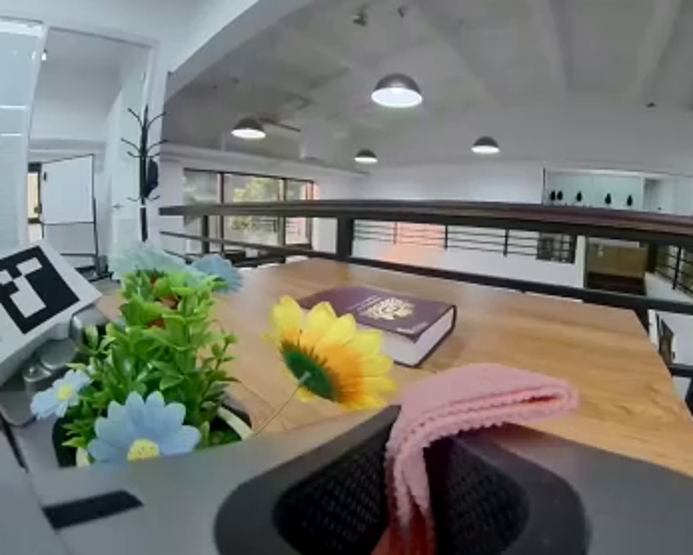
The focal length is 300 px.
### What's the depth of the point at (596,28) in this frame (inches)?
~89.5 in

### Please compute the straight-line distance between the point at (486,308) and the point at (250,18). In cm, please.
~208.2 cm

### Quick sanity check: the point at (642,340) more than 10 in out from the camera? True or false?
True

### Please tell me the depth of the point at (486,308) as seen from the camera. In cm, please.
~58.2 cm

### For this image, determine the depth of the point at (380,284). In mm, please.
~786 mm

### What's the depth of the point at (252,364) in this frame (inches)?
~15.3 in

